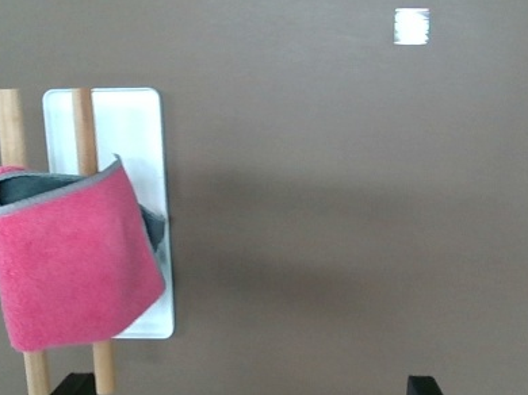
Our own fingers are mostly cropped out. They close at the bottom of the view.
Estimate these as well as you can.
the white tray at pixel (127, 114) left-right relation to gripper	Left
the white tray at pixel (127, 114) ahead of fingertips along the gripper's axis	31.4 centimetres
